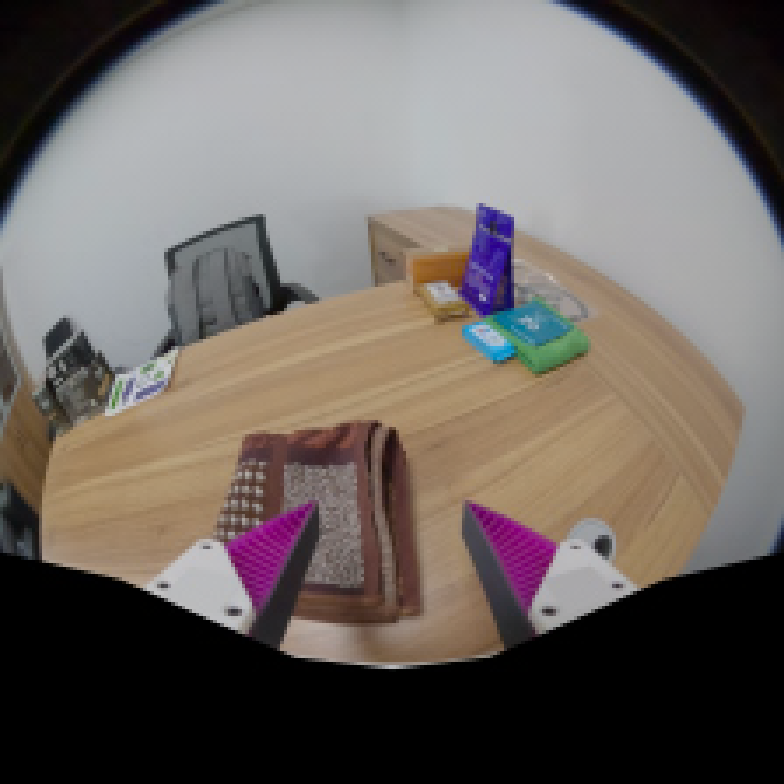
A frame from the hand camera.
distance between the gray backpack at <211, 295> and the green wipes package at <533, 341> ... 90.9 centimetres
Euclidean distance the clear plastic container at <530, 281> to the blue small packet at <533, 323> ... 23.3 centimetres
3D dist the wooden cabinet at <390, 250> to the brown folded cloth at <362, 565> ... 108.6 centimetres
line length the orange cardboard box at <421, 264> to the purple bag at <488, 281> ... 14.5 centimetres
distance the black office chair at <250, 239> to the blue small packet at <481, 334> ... 91.0 centimetres
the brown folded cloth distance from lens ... 21.5 centimetres
